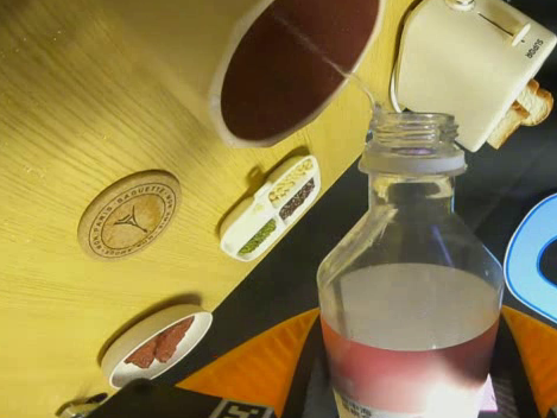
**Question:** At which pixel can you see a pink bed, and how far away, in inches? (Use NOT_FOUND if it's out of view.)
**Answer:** NOT_FOUND

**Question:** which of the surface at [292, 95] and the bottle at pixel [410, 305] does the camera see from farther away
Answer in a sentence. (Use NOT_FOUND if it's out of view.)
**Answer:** I think the surface at [292, 95].

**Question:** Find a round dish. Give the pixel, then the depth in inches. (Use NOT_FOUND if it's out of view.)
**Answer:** [158, 344], 16.1 inches

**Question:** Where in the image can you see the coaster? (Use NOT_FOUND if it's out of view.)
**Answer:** [128, 216]

